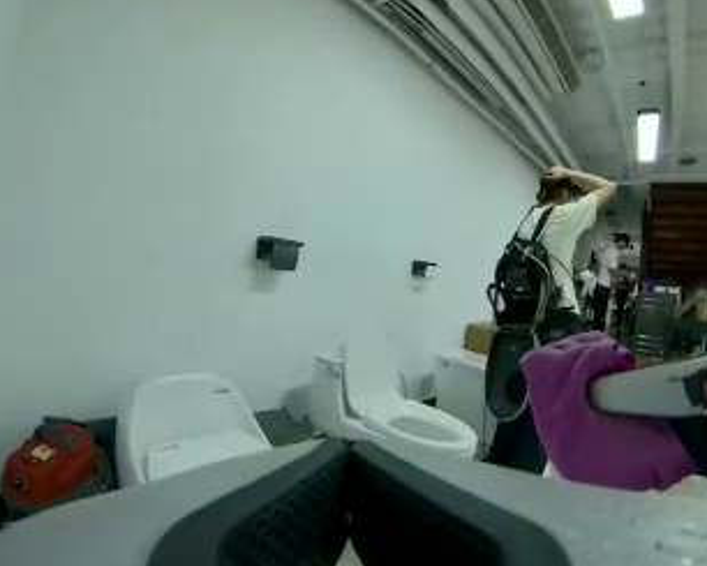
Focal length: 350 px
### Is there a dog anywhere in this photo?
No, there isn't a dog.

### So how far away from us is the point at (241, 209) in this picture?
1.39 m

### How far would I have to move to get from the point near (185, 421) to the purple cloth near (608, 449) in a straight line?
1.07 m

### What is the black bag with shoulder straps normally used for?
Carrying things on one's back

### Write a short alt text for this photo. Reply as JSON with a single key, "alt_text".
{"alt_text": "A robot's-eye view of white toilet fixtures along a plain wall, with a purple cloth held at the right and people in the background."}

